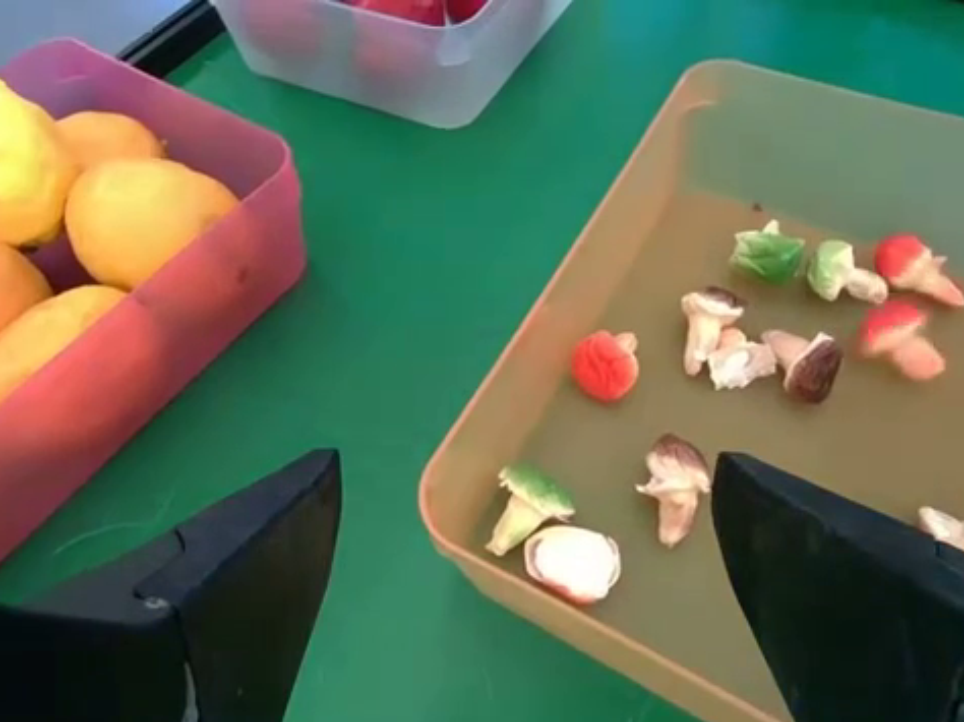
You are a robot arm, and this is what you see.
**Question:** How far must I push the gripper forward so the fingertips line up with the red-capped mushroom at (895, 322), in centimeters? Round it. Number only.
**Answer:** 17

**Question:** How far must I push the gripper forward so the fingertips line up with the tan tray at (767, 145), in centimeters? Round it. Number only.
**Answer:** 23

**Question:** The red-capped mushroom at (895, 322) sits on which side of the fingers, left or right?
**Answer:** right

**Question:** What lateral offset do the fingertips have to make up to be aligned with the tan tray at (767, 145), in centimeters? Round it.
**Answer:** 14 to the right

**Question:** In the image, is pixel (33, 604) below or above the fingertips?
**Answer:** below

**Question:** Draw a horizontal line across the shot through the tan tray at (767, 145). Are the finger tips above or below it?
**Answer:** below

